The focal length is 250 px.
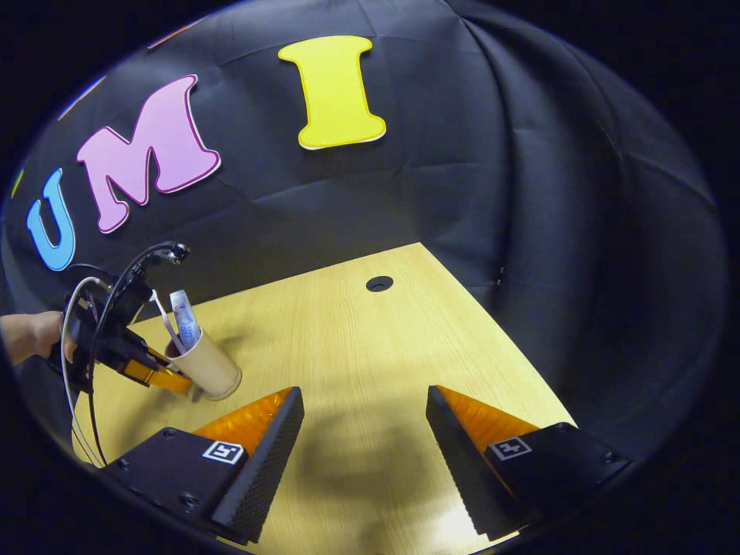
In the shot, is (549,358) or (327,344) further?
(549,358)

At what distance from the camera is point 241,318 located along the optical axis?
0.493 meters

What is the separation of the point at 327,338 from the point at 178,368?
246 millimetres

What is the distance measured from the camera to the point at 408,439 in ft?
0.672

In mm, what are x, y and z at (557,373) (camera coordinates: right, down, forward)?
(513, 287, 481)

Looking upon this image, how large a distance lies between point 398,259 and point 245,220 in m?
0.361

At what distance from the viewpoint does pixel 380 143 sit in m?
0.430

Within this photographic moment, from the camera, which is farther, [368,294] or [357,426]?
[368,294]

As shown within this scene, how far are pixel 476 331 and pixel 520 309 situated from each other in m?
0.302

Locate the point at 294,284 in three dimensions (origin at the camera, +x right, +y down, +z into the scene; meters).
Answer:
(-0.183, 0.018, 0.585)

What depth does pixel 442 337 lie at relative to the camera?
1.081 feet

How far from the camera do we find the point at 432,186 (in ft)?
1.687

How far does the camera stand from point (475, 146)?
0.440 m

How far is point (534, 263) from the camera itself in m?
0.469

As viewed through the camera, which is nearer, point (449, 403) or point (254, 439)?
point (254, 439)

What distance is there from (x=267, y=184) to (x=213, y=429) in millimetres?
481

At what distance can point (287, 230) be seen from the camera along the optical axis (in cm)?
51.9

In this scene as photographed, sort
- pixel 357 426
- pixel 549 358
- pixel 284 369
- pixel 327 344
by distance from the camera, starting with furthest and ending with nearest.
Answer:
pixel 549 358 → pixel 327 344 → pixel 284 369 → pixel 357 426

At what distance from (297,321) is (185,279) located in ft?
1.187

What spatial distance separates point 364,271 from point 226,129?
0.460m

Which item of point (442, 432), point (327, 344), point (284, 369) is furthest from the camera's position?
point (327, 344)

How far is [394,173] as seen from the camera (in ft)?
1.582

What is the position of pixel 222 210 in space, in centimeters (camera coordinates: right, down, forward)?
(-30.6, -16.1, 43.6)
